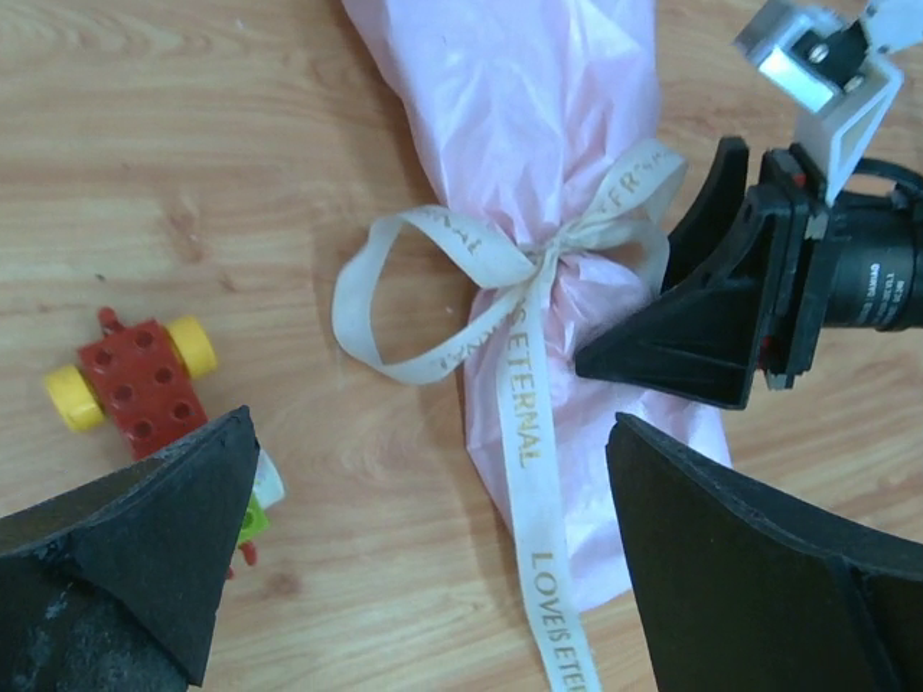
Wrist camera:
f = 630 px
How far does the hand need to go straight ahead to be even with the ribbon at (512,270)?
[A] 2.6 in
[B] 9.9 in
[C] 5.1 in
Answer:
[C]
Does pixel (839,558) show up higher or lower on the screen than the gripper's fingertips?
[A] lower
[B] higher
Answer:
[A]
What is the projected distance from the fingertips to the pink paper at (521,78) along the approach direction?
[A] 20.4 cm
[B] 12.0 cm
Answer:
[A]
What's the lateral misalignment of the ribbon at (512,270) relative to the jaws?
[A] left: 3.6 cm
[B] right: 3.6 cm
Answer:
[B]
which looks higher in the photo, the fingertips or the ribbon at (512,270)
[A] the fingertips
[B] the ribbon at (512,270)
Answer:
[B]
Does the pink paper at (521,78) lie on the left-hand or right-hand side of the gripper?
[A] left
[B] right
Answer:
[B]
